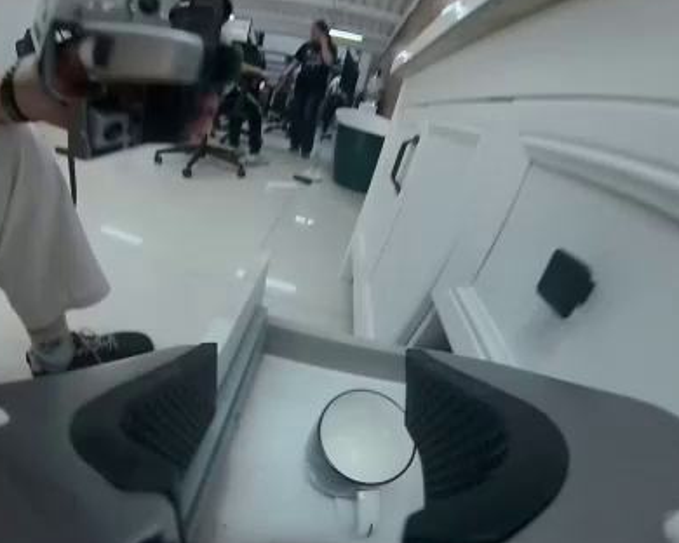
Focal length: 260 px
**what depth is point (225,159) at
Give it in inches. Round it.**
75 in

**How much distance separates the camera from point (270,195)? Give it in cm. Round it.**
178 cm

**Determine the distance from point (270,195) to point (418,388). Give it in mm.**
1865 mm

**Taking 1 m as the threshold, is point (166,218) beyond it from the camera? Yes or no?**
yes

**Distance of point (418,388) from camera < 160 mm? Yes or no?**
yes

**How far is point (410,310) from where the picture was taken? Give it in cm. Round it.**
34 cm

